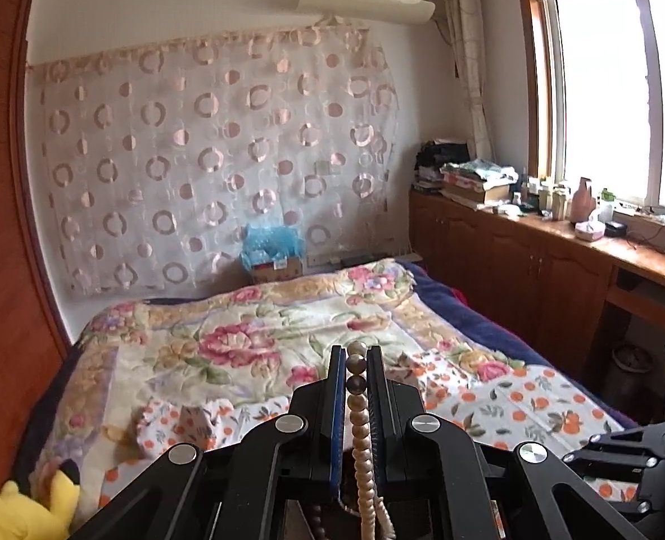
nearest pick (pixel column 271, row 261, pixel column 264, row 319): pixel column 264, row 319
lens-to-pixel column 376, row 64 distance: 1.93 metres
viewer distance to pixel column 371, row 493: 0.10 metres
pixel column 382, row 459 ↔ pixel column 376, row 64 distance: 2.32 metres
